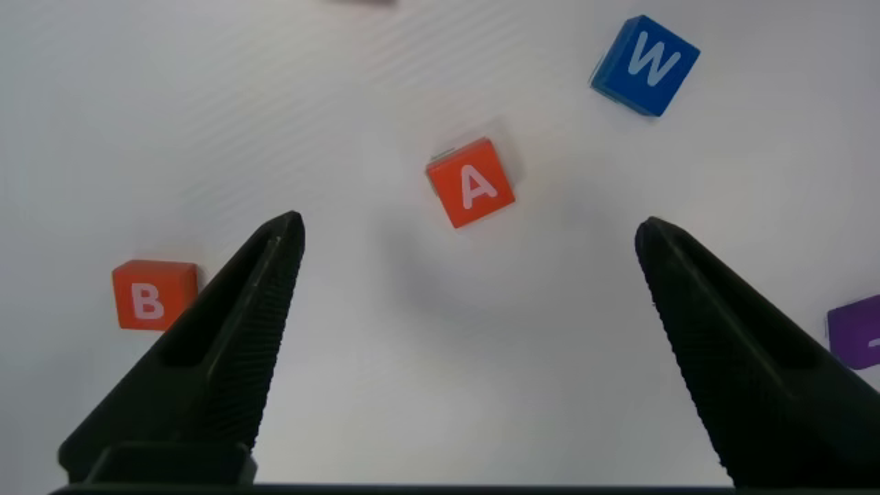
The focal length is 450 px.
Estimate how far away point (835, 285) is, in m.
0.232
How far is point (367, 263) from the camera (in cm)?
21.4
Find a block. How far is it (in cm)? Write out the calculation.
Pixel: (649, 61)
Edges: (610, 46), (679, 87)
Size in pixels = √((679 − 610)² + (87 − 46)²) = 80 px
Actual size ≈ 3.3 cm
Depth = focal length × actual size ÷ size in pixels = 450 × 3.3 ÷ 80 = 18.6 cm
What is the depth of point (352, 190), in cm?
20.3
